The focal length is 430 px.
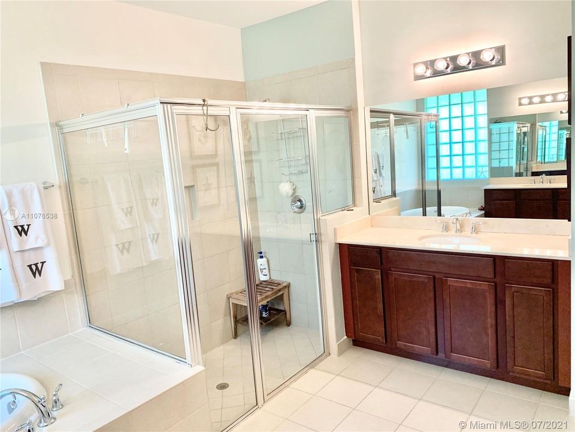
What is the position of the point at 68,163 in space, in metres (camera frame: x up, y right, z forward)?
(0.32, -1.36, 2.66)

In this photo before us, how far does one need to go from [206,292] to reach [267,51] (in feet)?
7.22

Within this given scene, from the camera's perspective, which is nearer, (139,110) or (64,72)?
(139,110)

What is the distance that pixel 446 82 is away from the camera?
2.95 meters

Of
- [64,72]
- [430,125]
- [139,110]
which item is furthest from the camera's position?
[430,125]

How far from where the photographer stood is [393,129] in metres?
3.24

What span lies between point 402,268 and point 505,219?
763 millimetres

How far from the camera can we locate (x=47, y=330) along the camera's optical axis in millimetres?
2629

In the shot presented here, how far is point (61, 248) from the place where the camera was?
265 cm

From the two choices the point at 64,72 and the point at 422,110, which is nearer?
the point at 64,72

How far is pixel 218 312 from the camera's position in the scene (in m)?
2.50

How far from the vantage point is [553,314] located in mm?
2361

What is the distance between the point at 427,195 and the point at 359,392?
4.81 feet

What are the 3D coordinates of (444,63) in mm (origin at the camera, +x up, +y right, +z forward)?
(1030, 1062, 2902)

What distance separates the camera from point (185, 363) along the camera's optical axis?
7.51 ft

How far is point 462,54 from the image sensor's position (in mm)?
2834

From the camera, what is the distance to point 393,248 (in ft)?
9.45

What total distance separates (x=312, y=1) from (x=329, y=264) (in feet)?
6.45

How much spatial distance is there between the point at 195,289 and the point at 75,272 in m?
0.97

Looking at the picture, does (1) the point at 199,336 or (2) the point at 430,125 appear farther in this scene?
(2) the point at 430,125

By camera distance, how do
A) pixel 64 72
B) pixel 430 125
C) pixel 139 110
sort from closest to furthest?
1. pixel 139 110
2. pixel 64 72
3. pixel 430 125

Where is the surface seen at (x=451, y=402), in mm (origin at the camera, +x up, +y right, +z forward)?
(-1093, 960, 2518)

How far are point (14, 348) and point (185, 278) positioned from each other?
117cm
